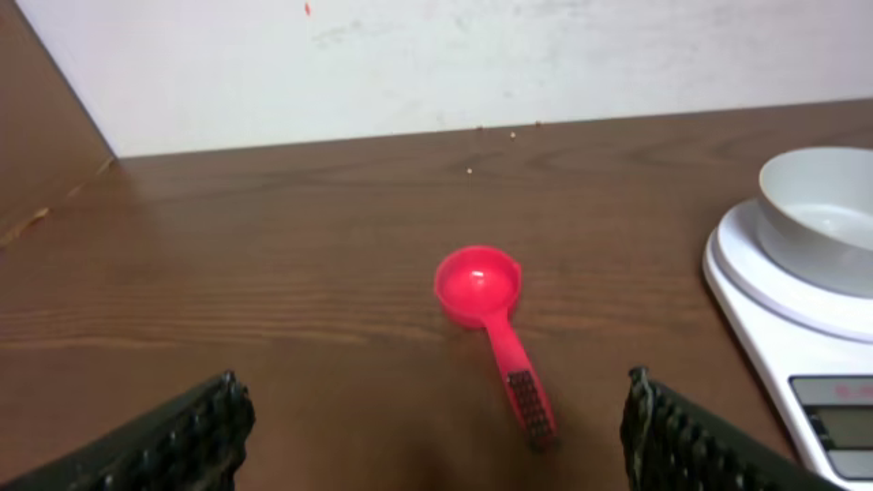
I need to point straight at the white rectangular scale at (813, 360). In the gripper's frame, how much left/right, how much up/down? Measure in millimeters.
Right: 222 mm, down: 103 mm

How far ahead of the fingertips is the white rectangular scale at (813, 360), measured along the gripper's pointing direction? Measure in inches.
5.2 in

